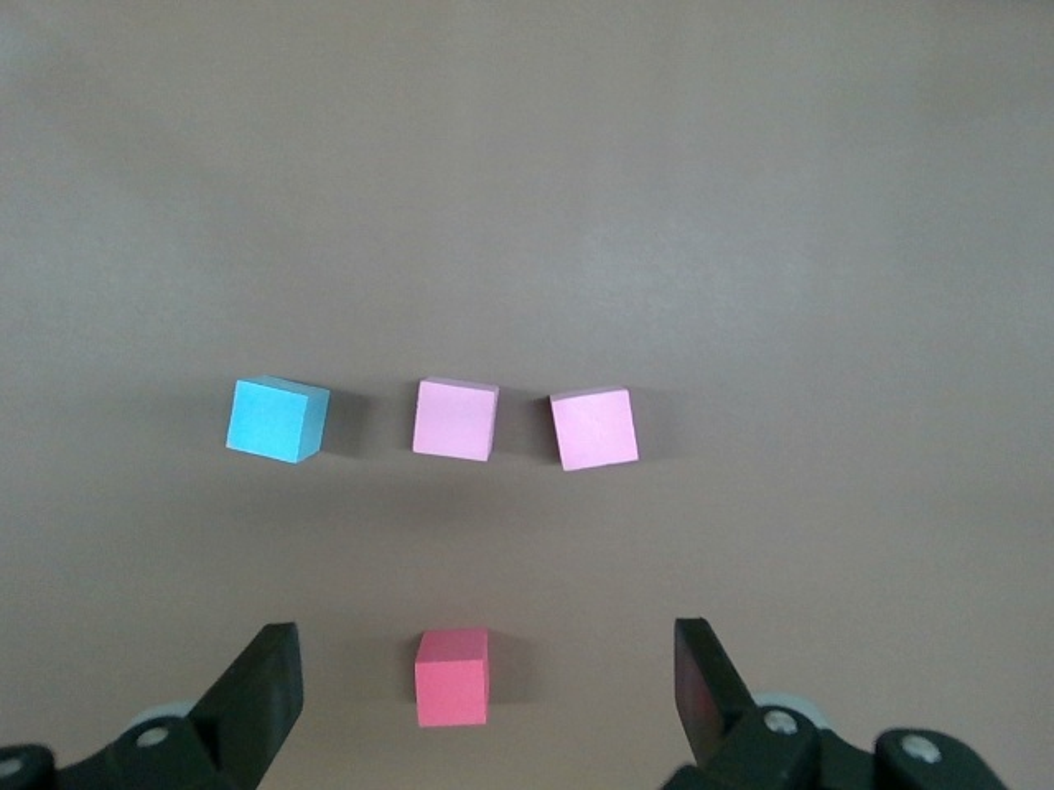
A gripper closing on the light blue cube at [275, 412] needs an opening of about 0.075 m.
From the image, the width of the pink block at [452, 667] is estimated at 0.062 m.
